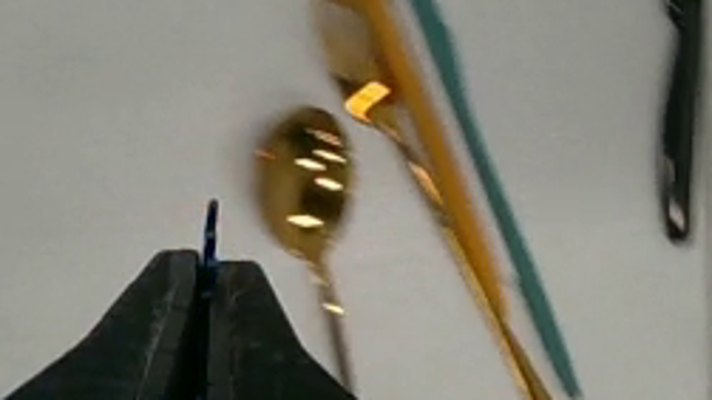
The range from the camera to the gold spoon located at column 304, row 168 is 390 mm.
